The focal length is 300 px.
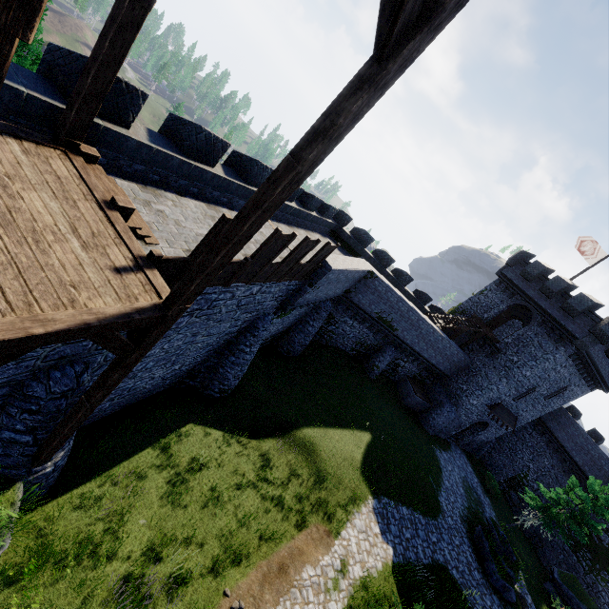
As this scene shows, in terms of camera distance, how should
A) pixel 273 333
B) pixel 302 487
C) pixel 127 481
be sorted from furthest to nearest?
pixel 273 333, pixel 302 487, pixel 127 481

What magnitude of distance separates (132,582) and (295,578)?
5339mm

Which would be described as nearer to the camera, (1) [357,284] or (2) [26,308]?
(2) [26,308]

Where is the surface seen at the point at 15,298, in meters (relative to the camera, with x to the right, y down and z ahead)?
(-3.23, -0.07, 3.41)

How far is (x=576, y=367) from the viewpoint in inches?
1030

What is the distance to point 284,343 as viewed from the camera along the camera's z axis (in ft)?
72.7

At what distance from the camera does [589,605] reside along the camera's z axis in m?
23.3

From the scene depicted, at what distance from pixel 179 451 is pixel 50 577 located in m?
5.15

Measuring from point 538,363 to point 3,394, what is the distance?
32.2m

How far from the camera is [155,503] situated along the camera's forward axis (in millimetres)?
10148

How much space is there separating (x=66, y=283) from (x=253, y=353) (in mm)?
11270

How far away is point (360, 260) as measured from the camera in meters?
19.4

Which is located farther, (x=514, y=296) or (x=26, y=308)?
(x=514, y=296)

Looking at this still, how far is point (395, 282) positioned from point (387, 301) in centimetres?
483

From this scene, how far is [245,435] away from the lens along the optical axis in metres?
15.3

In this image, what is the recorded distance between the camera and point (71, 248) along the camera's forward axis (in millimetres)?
4398

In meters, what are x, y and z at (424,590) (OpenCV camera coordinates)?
(5.36, 12.74, 13.57)

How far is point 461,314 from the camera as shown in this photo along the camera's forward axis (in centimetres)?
3250

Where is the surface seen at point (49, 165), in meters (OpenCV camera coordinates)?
(-4.30, -2.36, 5.14)

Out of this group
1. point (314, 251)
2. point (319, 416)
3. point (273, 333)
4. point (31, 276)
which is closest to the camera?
point (31, 276)

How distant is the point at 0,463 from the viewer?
683cm

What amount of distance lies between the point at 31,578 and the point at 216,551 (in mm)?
4925

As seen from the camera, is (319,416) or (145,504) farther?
(319,416)
